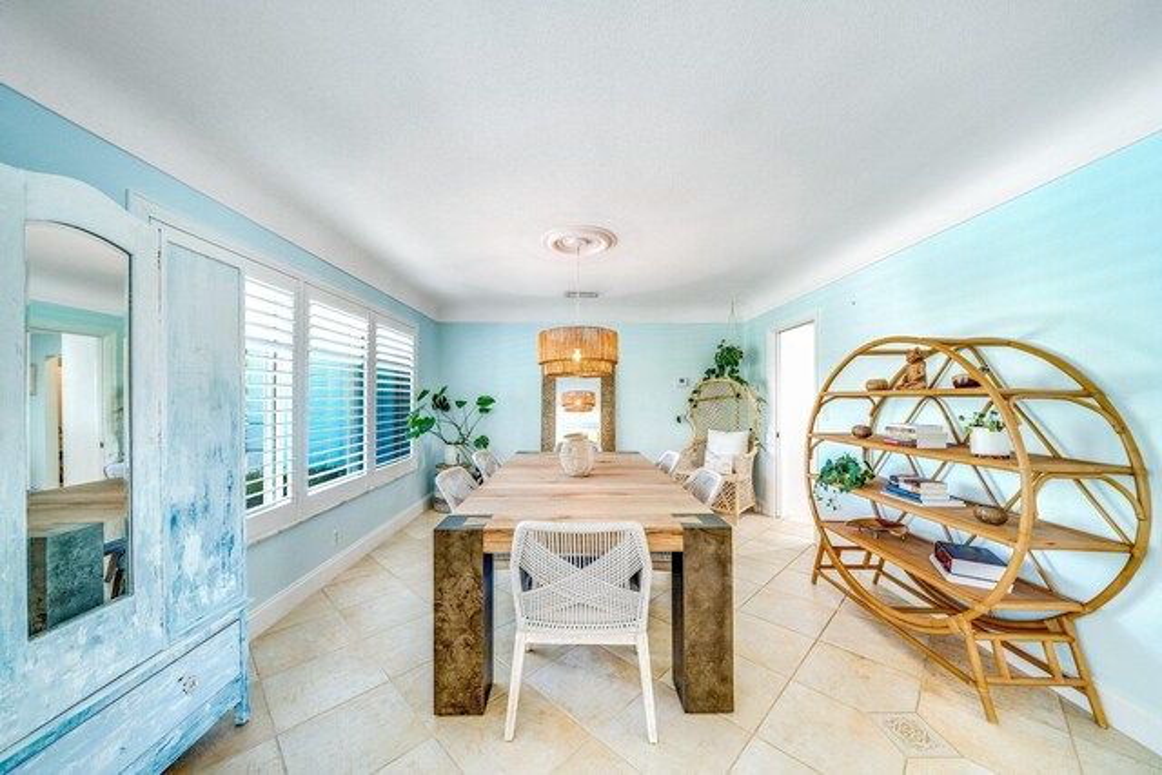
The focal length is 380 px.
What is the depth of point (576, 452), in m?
2.553
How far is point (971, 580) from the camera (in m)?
1.748
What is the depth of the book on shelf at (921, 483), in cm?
201.6
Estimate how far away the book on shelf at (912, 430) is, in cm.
209.3
